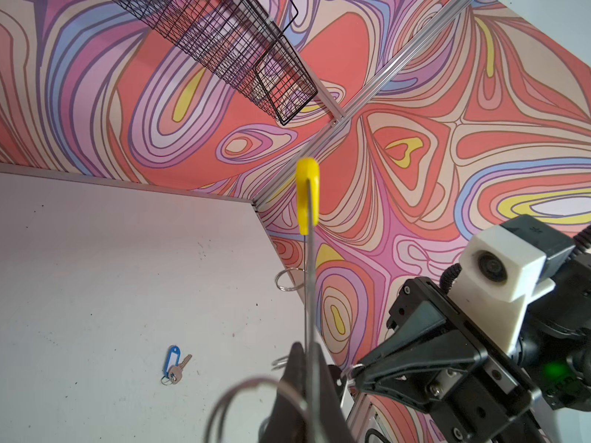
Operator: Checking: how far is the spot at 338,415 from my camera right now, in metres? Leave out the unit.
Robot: 0.063
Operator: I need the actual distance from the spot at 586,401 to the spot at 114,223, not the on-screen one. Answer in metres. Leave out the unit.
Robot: 0.707
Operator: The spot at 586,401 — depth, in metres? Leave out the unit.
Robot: 0.208
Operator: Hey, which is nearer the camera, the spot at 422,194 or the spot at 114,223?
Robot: spot at 114,223
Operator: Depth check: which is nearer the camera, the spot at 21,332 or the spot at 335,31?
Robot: spot at 21,332
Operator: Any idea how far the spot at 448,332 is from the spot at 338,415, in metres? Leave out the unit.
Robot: 0.148
